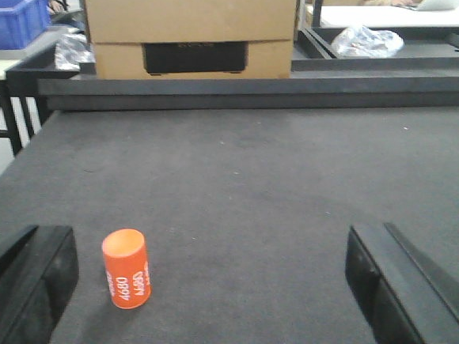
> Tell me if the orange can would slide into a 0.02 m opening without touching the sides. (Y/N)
N
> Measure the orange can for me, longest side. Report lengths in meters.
0.088 m
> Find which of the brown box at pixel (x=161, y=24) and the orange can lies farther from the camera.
The brown box
